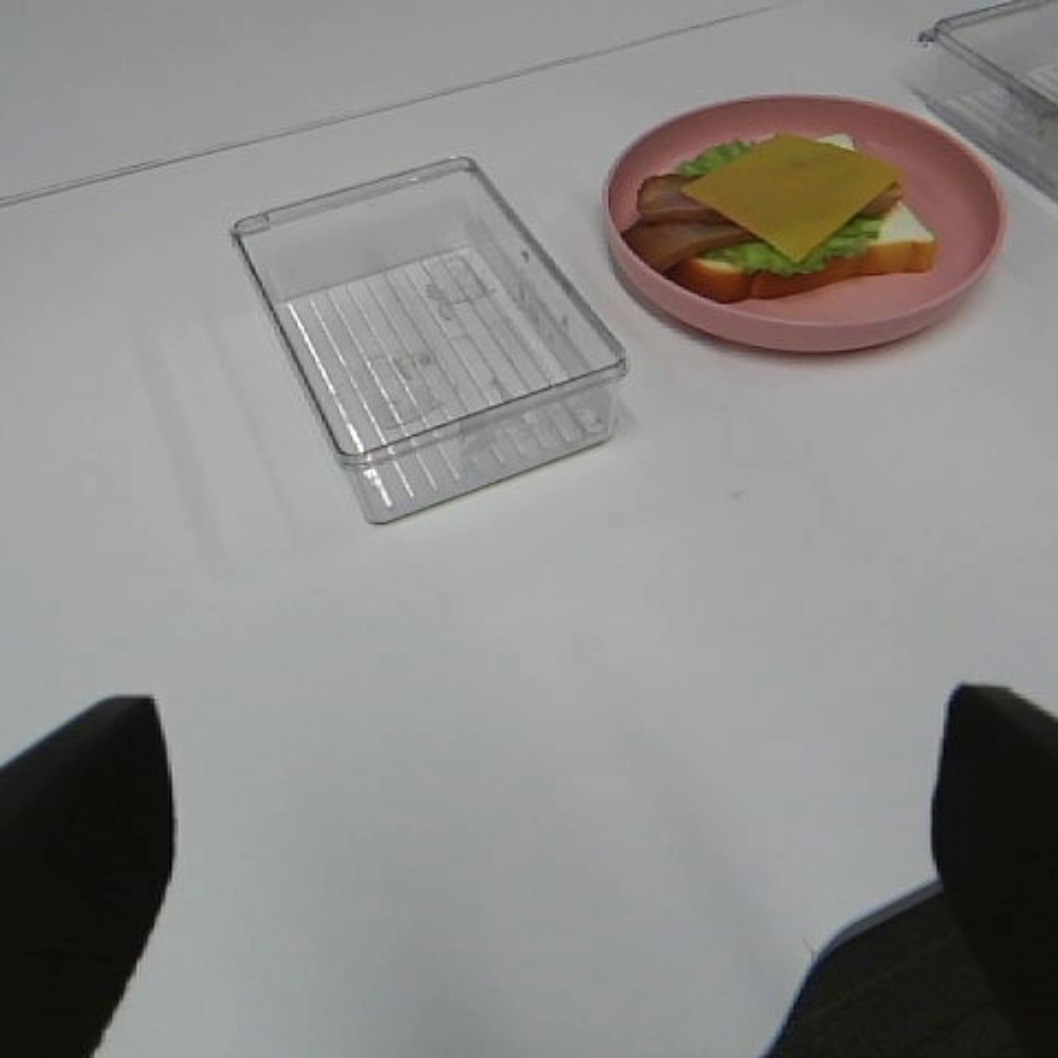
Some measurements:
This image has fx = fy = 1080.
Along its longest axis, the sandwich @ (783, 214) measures 0.147 m.
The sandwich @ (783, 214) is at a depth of 0.558 m.
